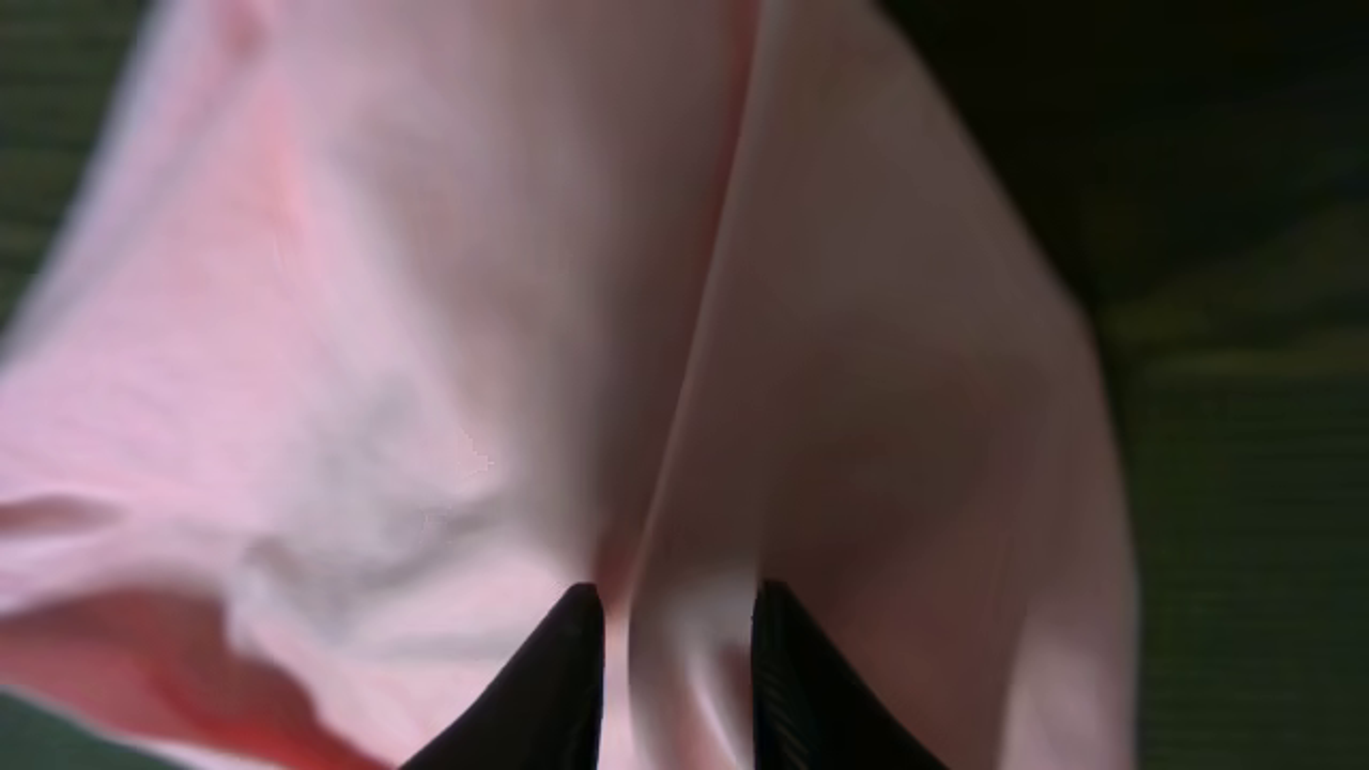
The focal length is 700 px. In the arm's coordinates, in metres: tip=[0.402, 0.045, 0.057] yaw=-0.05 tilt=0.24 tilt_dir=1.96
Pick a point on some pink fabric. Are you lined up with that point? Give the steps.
Pink fabric: pixel (548, 296)
Going straight down, the gripper lands at: (709, 471)
Gap right in the image ≈ -0.036 m
Gap up in the image ≈ 0.040 m
Image right, in the arm's axes = (cos(yaw), sin(yaw)) = (cos(-0.05), sin(-0.05)) = (0.999, -0.050)
Image up, in the arm's axes = (-sin(yaw), cos(yaw)) = (0.050, 0.999)
Move = gap right · image right + gap up · image up = -0.036 · (0.999, -0.050) + 0.040 · (0.050, 0.999) = (-0.034, 0.042) m
Goal = tip + move = (0.402, 0.045) + (-0.034, 0.042) = (0.368, 0.087) m
Length of the move = √((-0.034)² + 0.042²) = 0.054 m
Lined up (within 0.02 m)? 0.054 ≥ 0.02, so no
